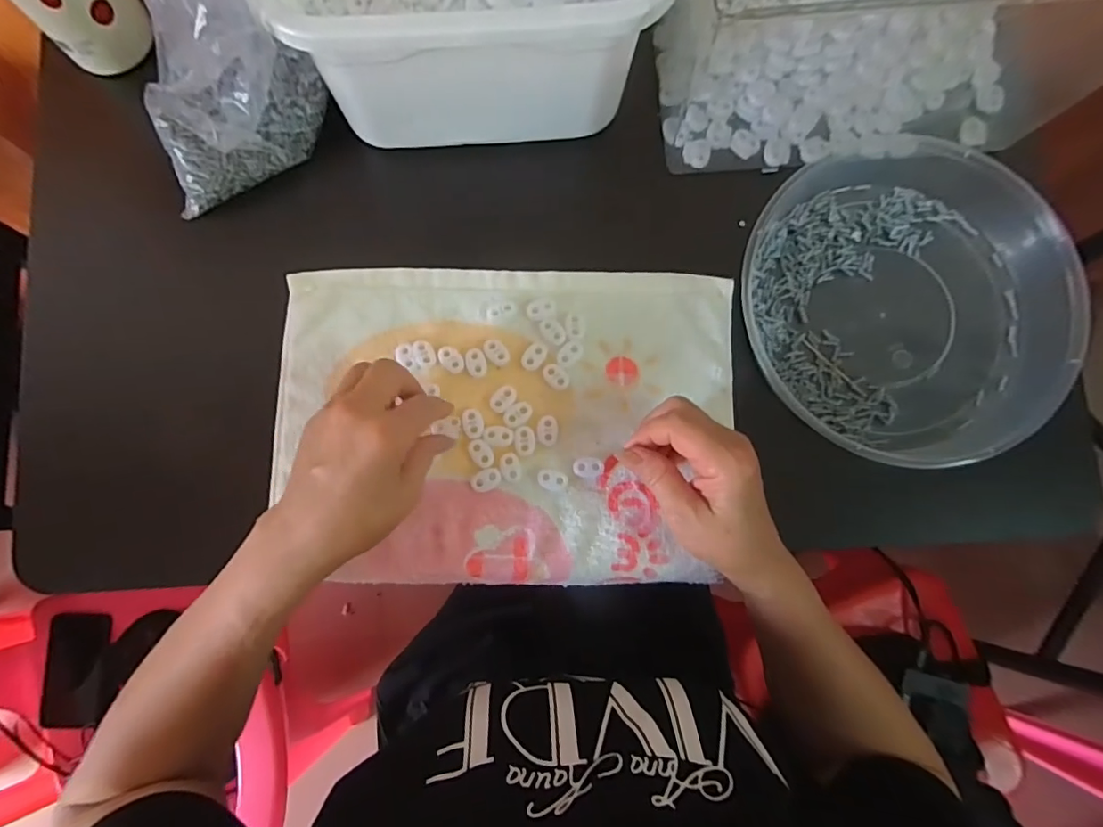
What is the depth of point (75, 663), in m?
0.79
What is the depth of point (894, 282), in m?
0.36
